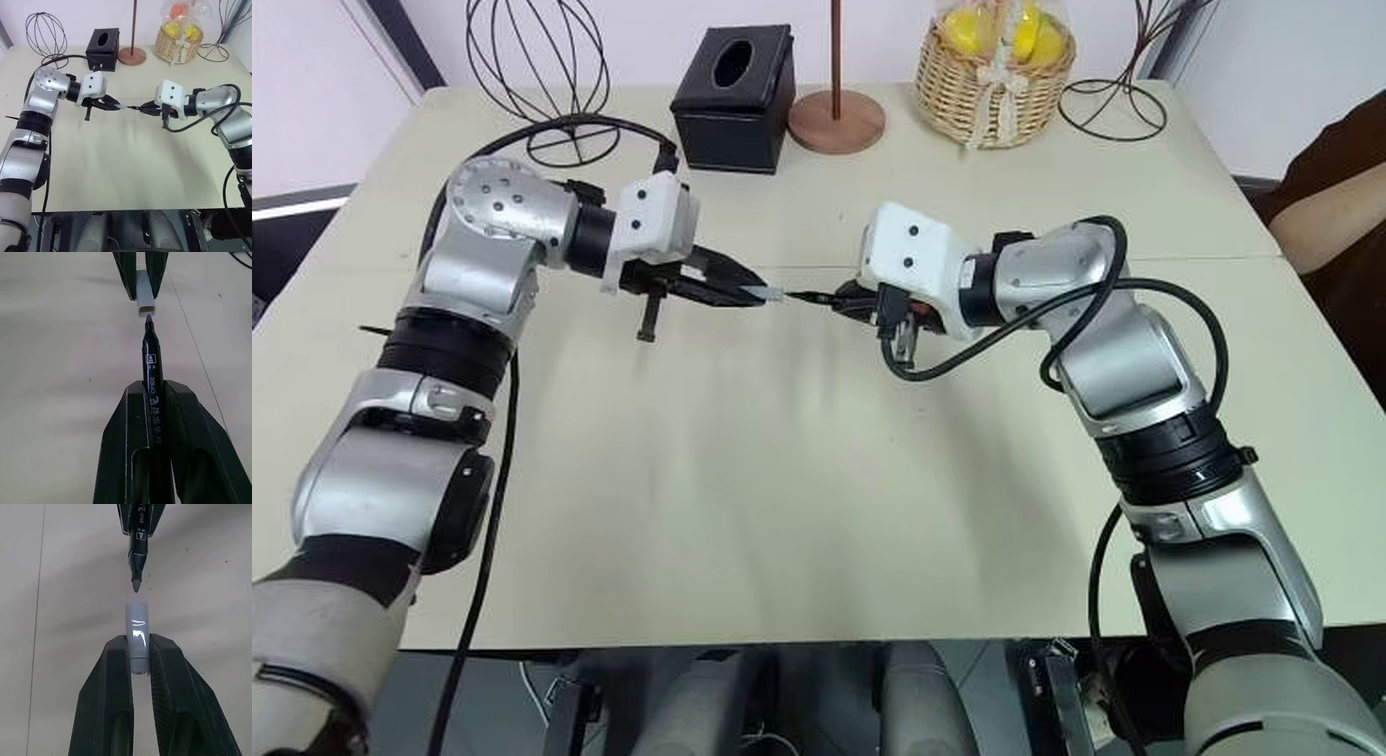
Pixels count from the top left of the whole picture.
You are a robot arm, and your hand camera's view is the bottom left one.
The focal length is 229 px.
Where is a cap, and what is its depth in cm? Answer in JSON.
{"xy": [137, 636], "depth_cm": 9.4}
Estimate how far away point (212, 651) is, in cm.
19.4
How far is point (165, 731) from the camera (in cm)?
6.6
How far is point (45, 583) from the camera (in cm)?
29.1
